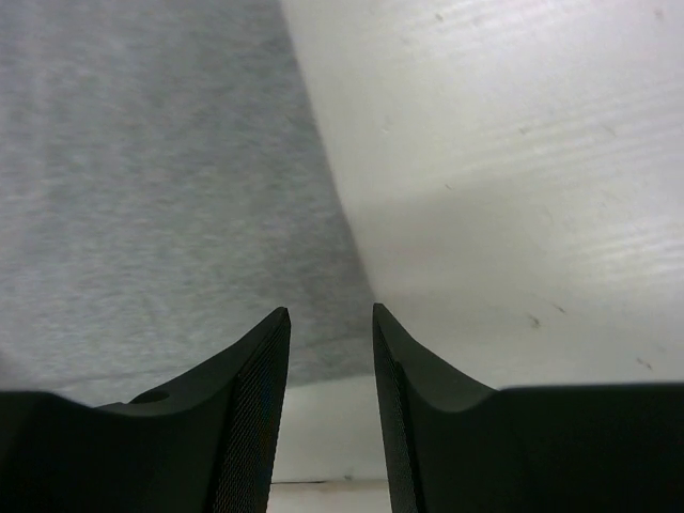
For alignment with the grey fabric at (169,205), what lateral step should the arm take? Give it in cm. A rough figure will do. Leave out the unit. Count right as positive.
-7
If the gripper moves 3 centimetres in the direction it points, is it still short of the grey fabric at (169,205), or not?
yes
